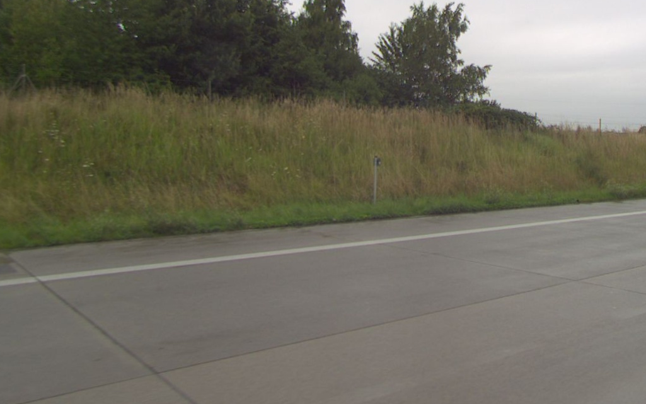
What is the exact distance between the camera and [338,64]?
1759 inches

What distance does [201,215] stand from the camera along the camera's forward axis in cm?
1292

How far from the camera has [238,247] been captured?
391 inches

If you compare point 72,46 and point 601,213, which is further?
point 72,46

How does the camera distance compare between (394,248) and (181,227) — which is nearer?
(394,248)

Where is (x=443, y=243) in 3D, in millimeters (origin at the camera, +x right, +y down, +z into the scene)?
(1951, 648, 10023)

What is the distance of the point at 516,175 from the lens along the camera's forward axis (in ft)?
73.7

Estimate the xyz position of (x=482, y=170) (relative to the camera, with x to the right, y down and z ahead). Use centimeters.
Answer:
(589, -110, 2251)

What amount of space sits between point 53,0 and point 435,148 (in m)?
20.8

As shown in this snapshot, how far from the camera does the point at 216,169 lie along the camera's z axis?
56.8 feet

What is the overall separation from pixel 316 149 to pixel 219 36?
716 inches

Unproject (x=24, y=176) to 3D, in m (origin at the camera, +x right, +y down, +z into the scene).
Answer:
(-6.60, -0.59, 14.84)

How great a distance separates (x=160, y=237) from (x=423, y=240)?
14.8 feet

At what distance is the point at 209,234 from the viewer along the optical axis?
11.8 metres

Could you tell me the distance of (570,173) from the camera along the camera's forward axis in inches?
981

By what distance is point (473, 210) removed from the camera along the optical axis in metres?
15.8

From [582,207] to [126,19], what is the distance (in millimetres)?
26371

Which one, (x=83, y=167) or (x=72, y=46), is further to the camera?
(x=72, y=46)

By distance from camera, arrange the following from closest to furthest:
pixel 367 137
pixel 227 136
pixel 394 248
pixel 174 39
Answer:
pixel 394 248
pixel 227 136
pixel 367 137
pixel 174 39

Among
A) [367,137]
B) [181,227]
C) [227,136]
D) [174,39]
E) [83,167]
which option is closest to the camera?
[181,227]

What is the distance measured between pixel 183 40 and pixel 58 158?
19.3 meters

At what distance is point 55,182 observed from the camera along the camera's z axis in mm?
14774

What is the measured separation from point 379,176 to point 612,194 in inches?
302
